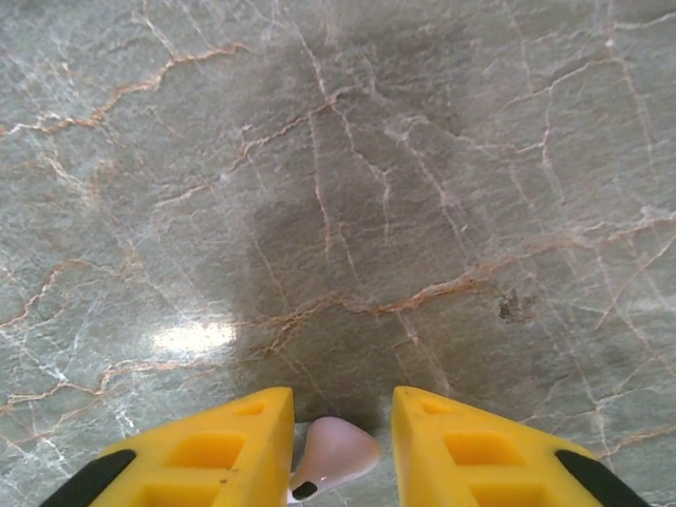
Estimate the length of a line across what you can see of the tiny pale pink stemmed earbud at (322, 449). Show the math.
Physical span ≈ 1.4 cm
Opposite edges: (311, 424), (338, 484)
Apparent span = √((338 − 311)² + (484 − 424)²) = 66 px
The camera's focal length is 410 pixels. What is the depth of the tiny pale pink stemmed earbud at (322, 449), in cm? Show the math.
Distance = focal length × physical span ÷ apparent span = 410 × 1.4 ÷ 66 = 8.7 cm
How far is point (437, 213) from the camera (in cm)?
7.6
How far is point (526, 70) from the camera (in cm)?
6.7
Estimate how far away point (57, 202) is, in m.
0.082
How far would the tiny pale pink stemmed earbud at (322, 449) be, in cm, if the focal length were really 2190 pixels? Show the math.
Distance = focal length × physical span ÷ apparent span = 2190 × 1.4 ÷ 66 = 46.5 cm
